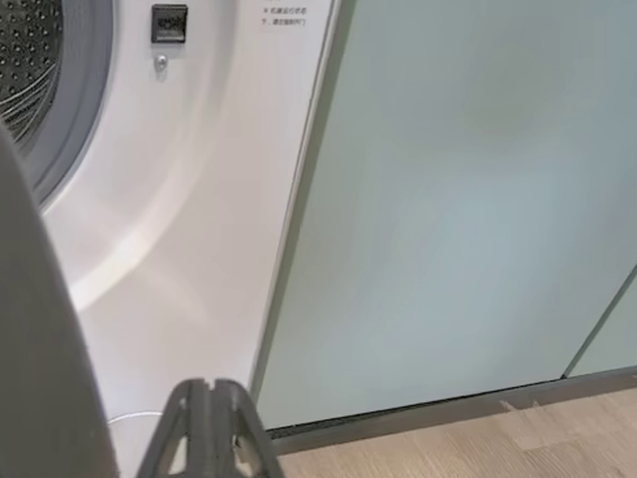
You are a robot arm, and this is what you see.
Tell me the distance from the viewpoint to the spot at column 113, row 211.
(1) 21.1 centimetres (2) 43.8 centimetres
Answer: 2
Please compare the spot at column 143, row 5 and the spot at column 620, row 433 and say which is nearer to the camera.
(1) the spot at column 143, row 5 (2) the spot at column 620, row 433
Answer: 1
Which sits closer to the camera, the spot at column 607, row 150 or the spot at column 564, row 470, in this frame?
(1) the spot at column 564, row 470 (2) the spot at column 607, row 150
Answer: 2
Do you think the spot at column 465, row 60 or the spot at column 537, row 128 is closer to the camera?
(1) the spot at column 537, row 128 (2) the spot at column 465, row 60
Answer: 2
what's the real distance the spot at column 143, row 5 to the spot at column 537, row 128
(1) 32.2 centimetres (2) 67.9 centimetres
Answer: 1
